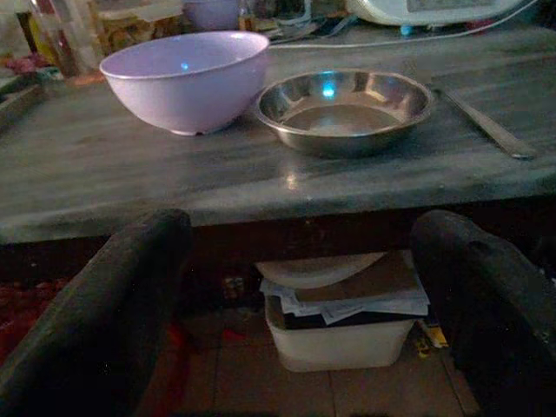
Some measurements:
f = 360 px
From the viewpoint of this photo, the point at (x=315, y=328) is 28.2 in away.
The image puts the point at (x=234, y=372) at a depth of 32.3 in.
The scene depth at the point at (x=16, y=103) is 17.5 in.
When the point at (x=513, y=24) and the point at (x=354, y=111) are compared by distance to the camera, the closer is the point at (x=354, y=111).
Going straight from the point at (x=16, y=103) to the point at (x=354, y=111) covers 16.8 in.
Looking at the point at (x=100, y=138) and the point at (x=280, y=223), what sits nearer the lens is the point at (x=280, y=223).
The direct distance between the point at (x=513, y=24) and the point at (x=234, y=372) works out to 34.3 in.
